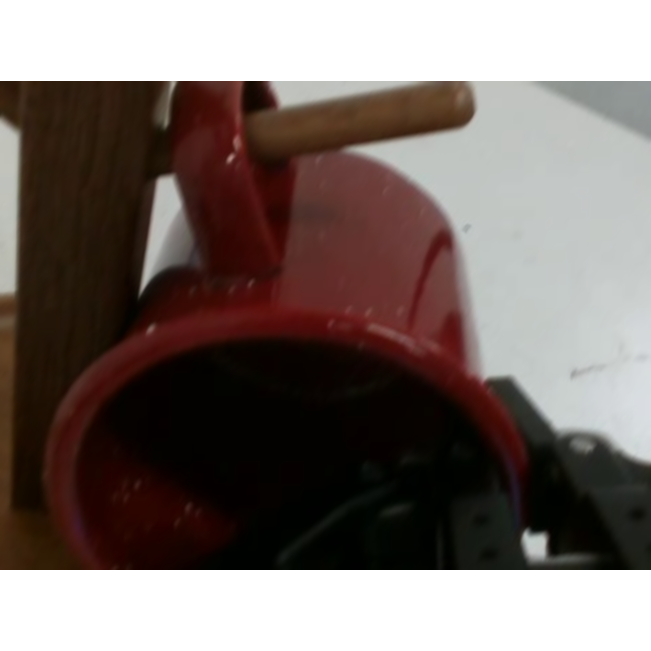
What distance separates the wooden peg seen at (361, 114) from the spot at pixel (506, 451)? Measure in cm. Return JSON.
{"answer_cm": 6.7}
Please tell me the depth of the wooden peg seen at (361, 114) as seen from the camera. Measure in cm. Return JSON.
{"answer_cm": 15.2}
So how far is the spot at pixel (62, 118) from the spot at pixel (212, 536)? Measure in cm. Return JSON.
{"answer_cm": 10.2}
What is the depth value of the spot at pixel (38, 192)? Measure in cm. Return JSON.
{"answer_cm": 16.1}
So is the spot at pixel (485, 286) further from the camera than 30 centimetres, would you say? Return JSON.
{"answer": true}
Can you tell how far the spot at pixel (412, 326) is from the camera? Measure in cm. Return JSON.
{"answer_cm": 14.5}
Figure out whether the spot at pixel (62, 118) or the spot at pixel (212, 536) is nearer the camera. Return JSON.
{"answer": "spot at pixel (62, 118)"}
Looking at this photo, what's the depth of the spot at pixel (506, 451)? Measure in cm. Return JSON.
{"answer_cm": 15.2}
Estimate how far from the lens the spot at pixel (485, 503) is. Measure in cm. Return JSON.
{"answer_cm": 12.6}
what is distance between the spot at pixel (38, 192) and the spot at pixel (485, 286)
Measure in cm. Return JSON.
{"answer_cm": 27.2}
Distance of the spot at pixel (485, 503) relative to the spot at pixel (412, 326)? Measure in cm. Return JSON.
{"answer_cm": 3.4}
